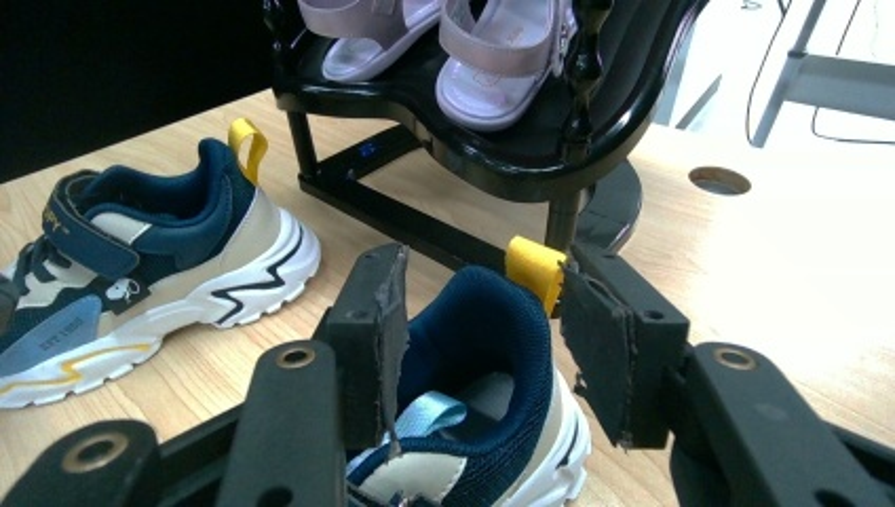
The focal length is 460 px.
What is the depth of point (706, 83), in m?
1.863
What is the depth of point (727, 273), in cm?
31.2
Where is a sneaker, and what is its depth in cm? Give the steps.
Position in the image: (163, 254)
Edge pixels: (95, 171), (164, 335)
Size in the image = √((164 - 95)² + (335 - 171)²) = 178 px
Actual size ≈ 10.4 cm
Distance = focal length × actual size / size in the image = 460 × 10.4 / 178 = 26.9 cm
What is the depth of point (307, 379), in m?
0.065
